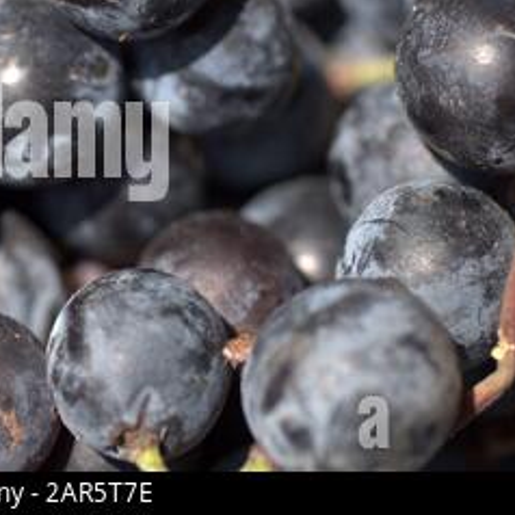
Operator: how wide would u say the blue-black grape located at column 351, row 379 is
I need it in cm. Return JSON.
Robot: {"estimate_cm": 1.6}
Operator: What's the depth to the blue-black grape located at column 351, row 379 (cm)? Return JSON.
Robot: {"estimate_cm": 14.1}
